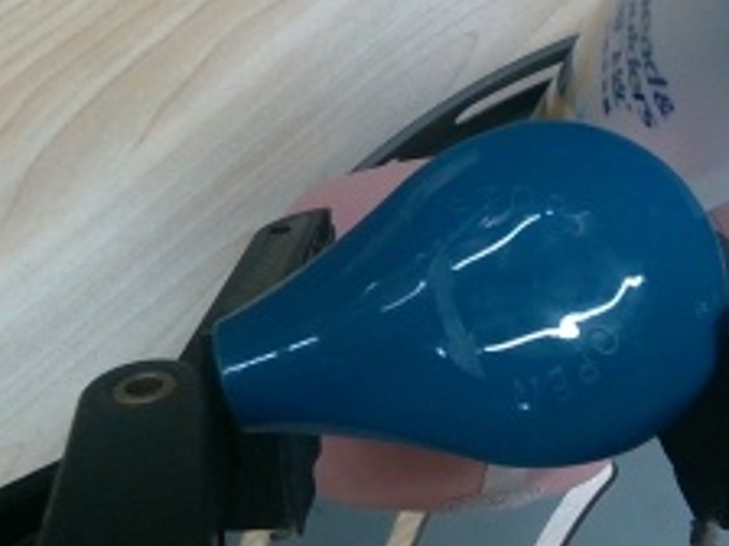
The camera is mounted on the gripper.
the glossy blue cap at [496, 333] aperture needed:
4.5 cm.
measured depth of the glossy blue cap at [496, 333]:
7.1 cm.
